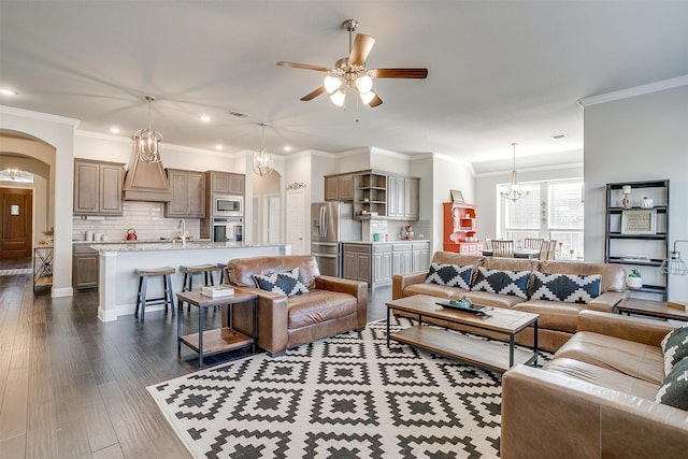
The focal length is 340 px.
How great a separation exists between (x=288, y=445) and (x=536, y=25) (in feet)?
12.3

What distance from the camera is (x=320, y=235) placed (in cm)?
772

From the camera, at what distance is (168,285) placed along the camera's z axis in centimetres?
486

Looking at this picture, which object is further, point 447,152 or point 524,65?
point 447,152

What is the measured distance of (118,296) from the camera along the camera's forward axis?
15.1ft

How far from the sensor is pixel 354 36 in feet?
10.4

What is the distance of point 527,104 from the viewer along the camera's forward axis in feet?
16.4

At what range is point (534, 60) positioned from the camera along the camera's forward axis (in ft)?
12.0

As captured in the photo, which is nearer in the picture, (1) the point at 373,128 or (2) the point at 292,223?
(1) the point at 373,128

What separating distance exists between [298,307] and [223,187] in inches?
209

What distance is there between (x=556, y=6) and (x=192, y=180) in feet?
23.4

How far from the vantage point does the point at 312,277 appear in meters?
4.25

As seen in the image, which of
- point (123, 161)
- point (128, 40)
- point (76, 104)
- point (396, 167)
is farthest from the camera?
point (396, 167)

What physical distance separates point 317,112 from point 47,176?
28.9ft

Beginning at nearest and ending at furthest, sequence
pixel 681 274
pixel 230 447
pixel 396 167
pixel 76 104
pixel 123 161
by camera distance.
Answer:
pixel 230 447 < pixel 681 274 < pixel 76 104 < pixel 123 161 < pixel 396 167

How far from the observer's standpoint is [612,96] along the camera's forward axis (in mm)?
4484

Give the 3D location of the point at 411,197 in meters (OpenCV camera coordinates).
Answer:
(1.62, -0.78, 8.29)

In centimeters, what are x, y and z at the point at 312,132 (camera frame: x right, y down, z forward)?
(-61, -185, 657)

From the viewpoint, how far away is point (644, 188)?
14.2 ft

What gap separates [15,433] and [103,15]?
3.15 m

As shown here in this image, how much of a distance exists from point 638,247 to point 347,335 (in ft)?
12.6

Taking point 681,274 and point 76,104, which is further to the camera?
point 76,104

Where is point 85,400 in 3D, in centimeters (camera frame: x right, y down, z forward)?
(-180, 119, 240)
